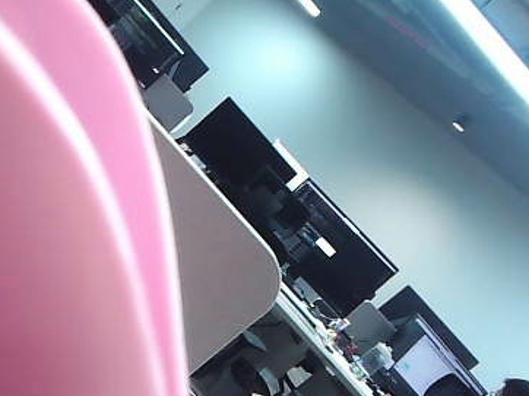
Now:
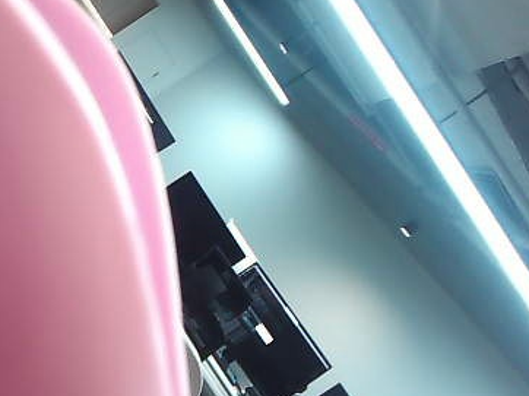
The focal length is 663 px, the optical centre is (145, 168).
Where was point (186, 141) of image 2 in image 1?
[219, 67]
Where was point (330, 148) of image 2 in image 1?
[370, 52]
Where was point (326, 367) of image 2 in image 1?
[393, 271]
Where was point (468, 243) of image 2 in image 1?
[525, 128]
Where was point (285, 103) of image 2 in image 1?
[316, 13]
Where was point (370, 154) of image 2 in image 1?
[412, 52]
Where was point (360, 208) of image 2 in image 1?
[408, 109]
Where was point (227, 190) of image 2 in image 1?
[269, 110]
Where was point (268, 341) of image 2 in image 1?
[330, 253]
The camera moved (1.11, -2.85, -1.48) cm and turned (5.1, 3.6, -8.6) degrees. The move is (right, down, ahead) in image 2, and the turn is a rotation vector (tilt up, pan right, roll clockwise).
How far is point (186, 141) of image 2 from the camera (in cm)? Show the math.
Match in image 1: (219, 67)
Lens distortion: small
With the camera's turn undone = (219, 67) rotated by (-5.1, -3.6, 8.6) degrees = (186, 136)
Disparity in y = 136 - 141 = -5 px, too small to triangulate
Depth ≈ 563.4 cm
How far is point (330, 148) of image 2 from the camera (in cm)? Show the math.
Match in image 1: (370, 52)
Lens distortion: small
With the camera's turn undone = (370, 52) rotated by (-5.1, -3.6, 8.6) degrees = (333, 144)
Disparity in y = 144 - 148 = -4 px, too small to triangulate
Depth ≈ 547.4 cm
